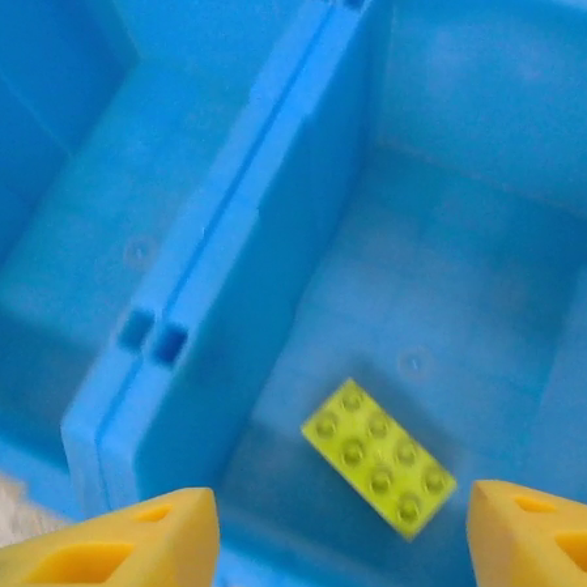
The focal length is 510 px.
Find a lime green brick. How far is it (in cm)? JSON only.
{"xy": [358, 438], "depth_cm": 22.0}
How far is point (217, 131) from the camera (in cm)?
28.6
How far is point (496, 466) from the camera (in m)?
0.234
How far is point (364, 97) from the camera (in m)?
0.219
